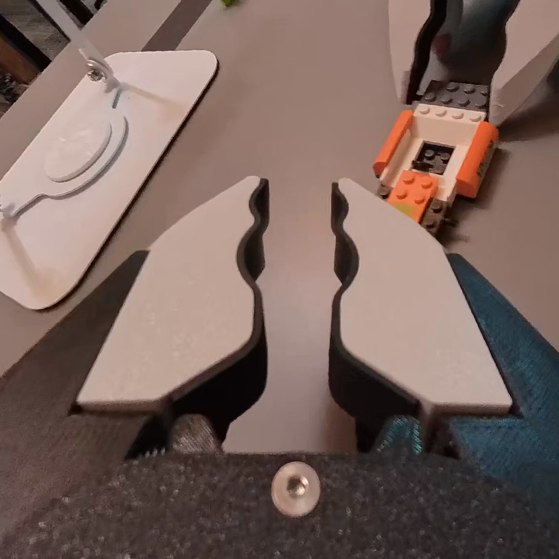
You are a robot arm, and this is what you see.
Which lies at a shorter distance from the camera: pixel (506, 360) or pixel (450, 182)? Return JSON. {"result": "pixel (506, 360)"}
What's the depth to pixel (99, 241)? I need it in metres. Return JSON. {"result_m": 0.267}
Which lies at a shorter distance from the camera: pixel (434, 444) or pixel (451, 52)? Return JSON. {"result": "pixel (434, 444)"}
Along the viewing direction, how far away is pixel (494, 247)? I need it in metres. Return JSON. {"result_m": 0.162}
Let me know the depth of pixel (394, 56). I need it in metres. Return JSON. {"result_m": 0.179}
